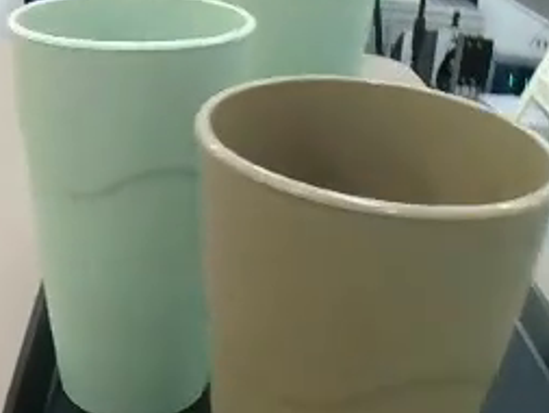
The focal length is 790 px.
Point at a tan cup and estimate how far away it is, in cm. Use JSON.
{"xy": [372, 355], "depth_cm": 16.7}
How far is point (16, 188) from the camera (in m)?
0.510
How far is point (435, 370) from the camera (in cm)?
17.1
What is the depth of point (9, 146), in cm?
56.9
